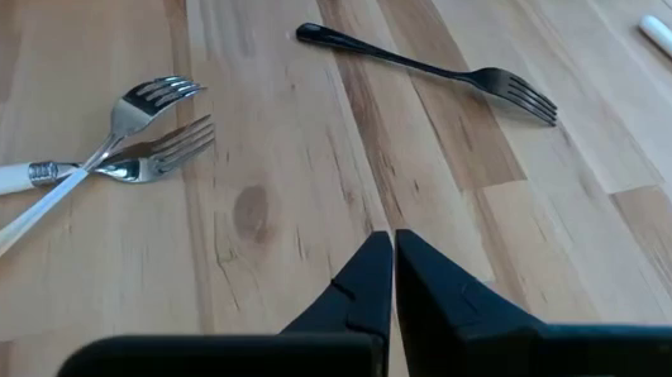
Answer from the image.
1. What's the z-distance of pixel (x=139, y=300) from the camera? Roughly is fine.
Roughly 18cm
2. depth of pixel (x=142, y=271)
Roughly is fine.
Roughly 19cm
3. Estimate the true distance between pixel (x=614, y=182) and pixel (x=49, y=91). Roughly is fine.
Roughly 33cm
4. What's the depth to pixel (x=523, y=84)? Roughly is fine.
Roughly 25cm
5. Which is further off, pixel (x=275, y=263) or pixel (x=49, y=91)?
Pixel (x=49, y=91)
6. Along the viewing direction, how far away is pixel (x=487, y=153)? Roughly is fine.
Roughly 24cm
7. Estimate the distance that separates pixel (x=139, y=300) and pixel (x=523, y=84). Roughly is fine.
Roughly 25cm
